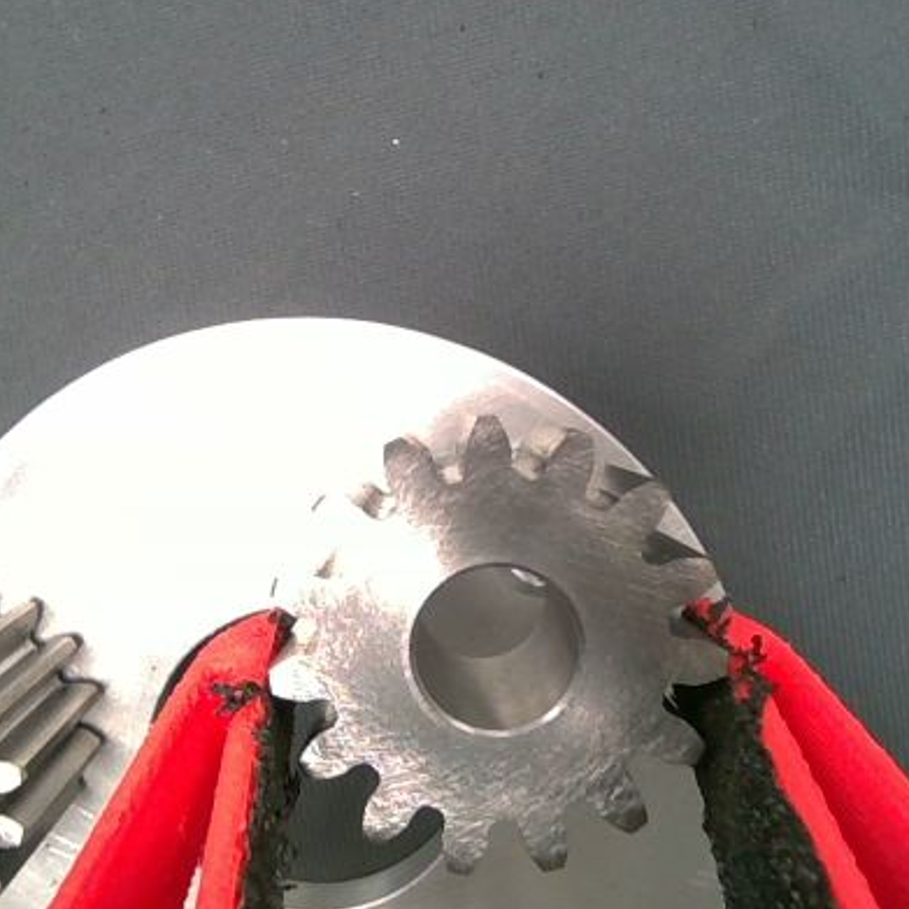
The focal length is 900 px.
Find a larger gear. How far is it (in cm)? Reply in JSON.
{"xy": [417, 645], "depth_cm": 8.2}
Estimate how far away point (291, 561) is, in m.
0.078
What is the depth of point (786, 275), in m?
0.136
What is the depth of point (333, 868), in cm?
14.6
